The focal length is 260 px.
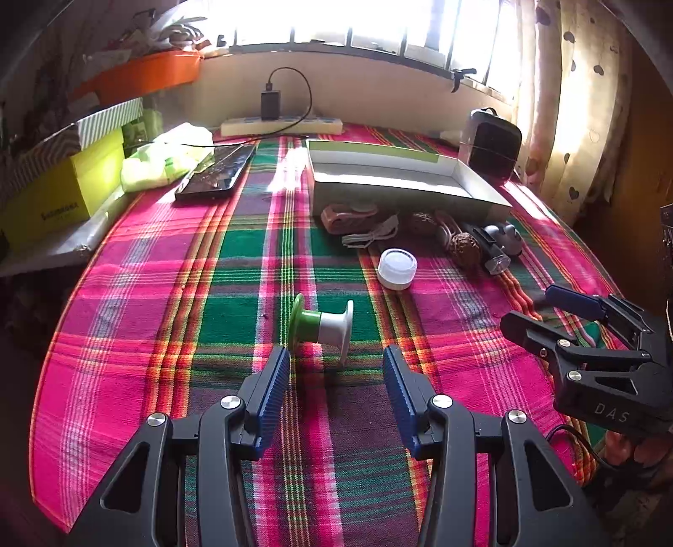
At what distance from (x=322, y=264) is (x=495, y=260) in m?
0.153

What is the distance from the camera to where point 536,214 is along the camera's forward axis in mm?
353

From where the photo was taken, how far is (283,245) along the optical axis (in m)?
0.206

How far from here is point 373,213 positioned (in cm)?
21.7

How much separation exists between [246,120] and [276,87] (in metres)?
0.130

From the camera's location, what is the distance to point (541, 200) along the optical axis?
430 mm

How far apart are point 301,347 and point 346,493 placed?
8.5 cm

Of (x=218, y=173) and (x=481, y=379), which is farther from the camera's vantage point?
(x=218, y=173)

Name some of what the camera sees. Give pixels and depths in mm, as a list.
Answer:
- dark phone (217, 173): 275 mm
- green-and-white spool (322, 326): 126 mm

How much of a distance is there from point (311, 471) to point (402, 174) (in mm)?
363

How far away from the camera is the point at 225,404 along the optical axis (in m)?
0.073

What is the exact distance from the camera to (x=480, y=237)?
215 millimetres

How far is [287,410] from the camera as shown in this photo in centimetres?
11.9

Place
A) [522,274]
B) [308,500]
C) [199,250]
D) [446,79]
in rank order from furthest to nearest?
[446,79], [522,274], [199,250], [308,500]

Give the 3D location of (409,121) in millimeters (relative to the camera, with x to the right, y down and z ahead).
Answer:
(198, -447, 581)

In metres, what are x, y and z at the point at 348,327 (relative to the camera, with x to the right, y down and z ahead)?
(0.006, 0.020, 0.123)

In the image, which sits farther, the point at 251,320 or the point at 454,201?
the point at 454,201

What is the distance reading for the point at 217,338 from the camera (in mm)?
143
